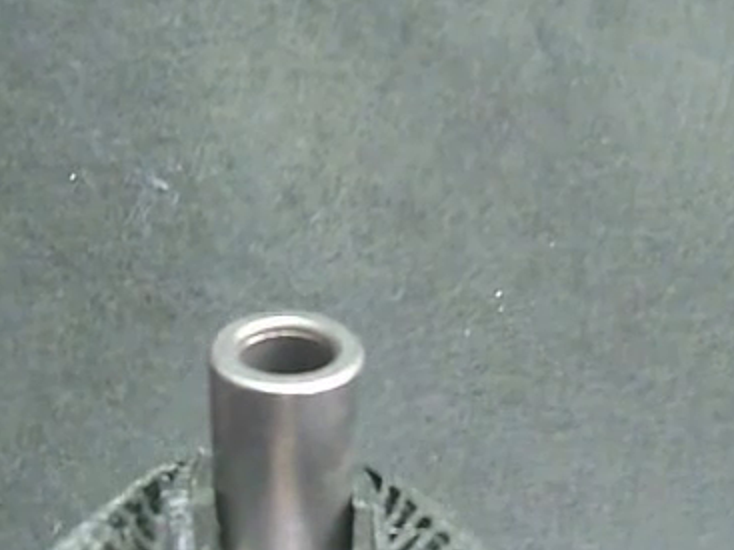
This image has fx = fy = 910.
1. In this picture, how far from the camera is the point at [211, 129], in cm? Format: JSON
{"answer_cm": 22}
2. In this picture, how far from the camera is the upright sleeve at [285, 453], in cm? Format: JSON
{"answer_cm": 11}
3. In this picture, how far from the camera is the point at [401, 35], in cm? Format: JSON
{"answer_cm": 24}
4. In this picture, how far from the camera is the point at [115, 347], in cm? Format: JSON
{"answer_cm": 21}
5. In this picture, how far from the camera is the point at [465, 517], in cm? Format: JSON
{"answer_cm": 24}
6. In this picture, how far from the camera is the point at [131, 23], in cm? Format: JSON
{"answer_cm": 22}
